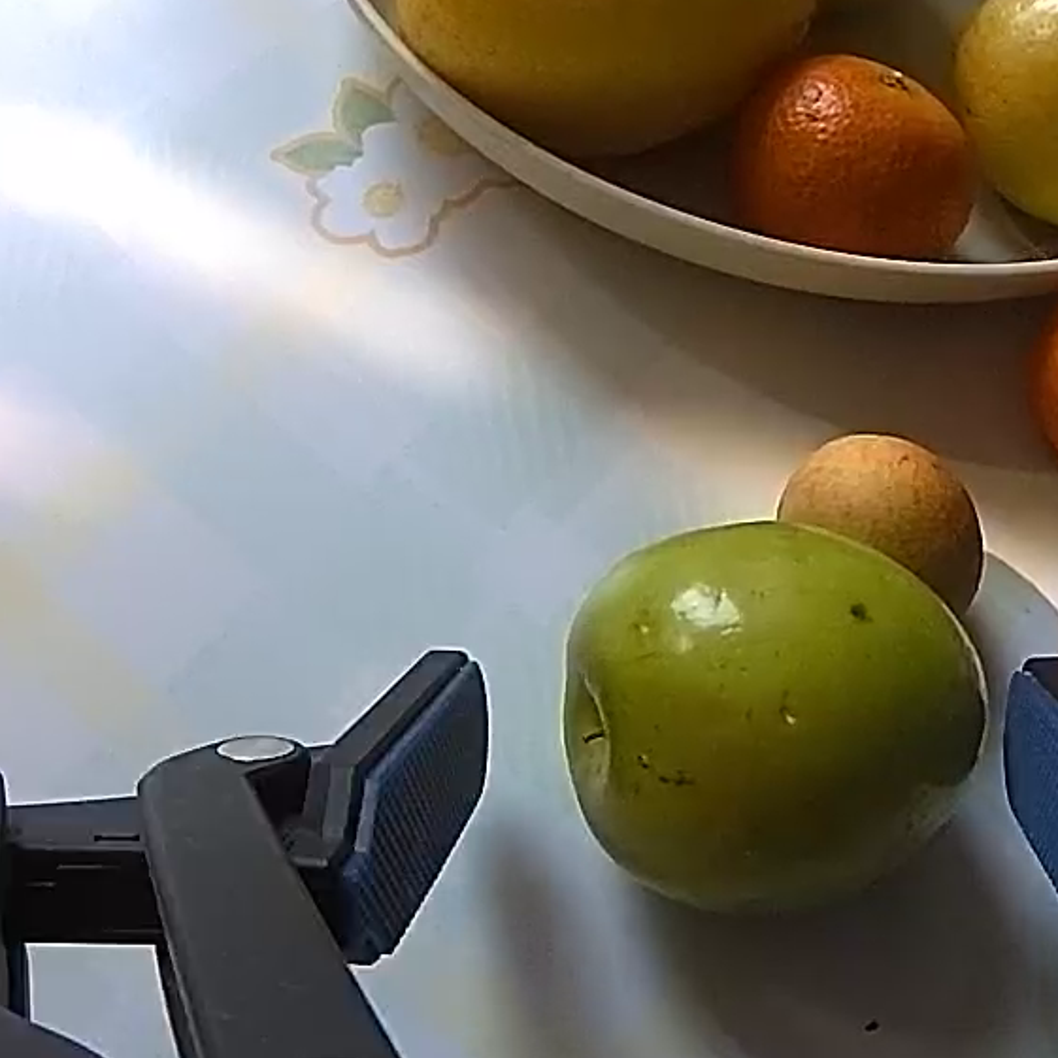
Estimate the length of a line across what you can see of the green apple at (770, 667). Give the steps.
Real size ≈ 4.4 cm
Edges: (759, 520), (789, 911)
Size in pixels = √((789 − 759)² + (911 − 520)²) = 392 px
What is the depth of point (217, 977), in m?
0.07
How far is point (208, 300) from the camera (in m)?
0.21
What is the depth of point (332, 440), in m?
0.20
